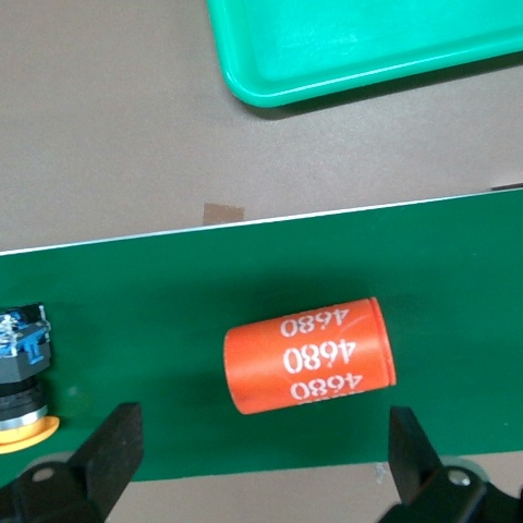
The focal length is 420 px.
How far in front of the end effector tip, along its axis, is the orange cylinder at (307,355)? 2.5 cm
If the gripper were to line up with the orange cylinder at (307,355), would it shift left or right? Right
